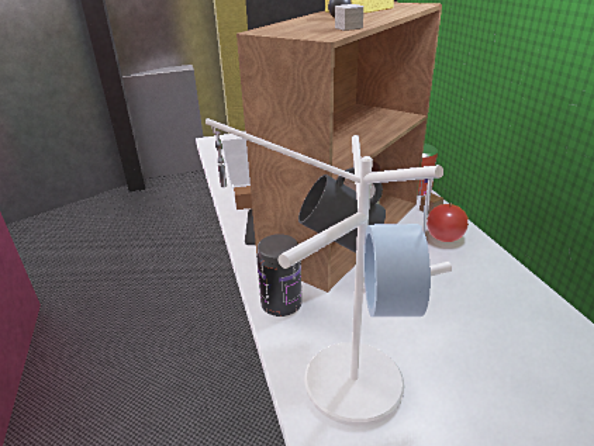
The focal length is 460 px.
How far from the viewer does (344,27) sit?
0.68m

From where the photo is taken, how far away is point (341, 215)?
61.6 cm

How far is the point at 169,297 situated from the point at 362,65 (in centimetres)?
164.8

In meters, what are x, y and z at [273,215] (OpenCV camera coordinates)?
(-0.043, -0.012, 0.827)

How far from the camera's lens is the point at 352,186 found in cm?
101.0

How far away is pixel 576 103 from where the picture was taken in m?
0.92

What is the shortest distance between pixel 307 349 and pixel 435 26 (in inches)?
25.24

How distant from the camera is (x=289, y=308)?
0.77 m

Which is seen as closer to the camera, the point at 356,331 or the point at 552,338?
the point at 356,331

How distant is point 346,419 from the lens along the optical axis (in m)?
0.60

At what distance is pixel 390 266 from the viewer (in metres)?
0.42

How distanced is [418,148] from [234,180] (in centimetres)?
47.1

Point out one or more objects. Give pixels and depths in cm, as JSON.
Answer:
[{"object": "jar", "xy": [277, 279], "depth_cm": 73.3}, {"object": "block", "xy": [349, 17], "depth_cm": 67.1}, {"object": "mug", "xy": [338, 207], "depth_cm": 61.4}]

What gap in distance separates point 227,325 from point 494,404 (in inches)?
62.87

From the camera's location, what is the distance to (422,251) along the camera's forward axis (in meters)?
0.43

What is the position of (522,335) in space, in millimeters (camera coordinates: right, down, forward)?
(353, 177, 736)

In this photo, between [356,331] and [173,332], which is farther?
[173,332]
